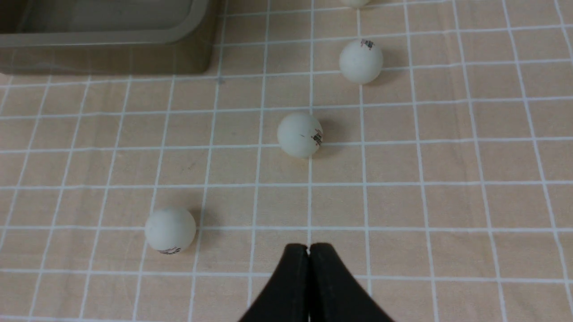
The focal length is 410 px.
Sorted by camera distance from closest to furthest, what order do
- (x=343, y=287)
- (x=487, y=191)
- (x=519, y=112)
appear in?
(x=343, y=287)
(x=487, y=191)
(x=519, y=112)

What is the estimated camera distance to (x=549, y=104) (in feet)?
1.162

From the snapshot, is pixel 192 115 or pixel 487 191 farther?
pixel 192 115

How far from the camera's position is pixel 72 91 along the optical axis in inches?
16.93

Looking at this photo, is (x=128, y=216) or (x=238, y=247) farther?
(x=128, y=216)

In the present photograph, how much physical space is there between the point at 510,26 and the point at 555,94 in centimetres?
8.1

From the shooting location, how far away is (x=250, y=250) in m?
0.342

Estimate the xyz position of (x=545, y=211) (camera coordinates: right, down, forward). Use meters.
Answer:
(0.197, 0.034, 0.320)

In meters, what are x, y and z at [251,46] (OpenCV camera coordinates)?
(-0.046, -0.126, 0.422)

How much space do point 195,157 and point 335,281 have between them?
0.310 m

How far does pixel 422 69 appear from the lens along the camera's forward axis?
385 millimetres

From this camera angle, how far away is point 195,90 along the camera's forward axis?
1.347ft

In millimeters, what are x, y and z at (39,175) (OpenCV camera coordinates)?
(-249, 8, 397)

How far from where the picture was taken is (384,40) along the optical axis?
40.3cm

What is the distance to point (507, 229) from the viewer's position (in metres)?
0.319

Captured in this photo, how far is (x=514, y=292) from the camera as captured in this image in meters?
0.302

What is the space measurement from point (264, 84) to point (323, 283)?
332 millimetres

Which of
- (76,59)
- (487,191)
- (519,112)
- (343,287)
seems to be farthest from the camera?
(76,59)

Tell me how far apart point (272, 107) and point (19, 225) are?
0.260 metres

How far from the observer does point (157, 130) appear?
1.307 ft

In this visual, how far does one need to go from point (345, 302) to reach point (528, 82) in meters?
0.360

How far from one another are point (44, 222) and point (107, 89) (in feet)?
0.477

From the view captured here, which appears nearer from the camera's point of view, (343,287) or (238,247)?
(343,287)
